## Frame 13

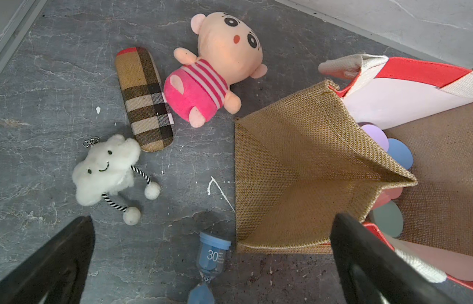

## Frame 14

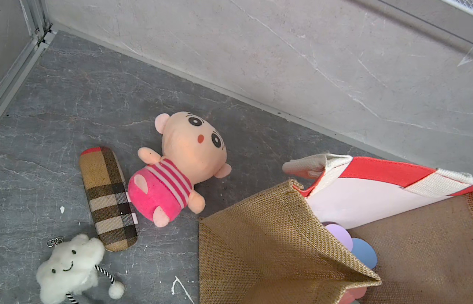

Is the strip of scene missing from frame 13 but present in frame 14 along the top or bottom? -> top
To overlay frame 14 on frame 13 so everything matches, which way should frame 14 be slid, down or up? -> up
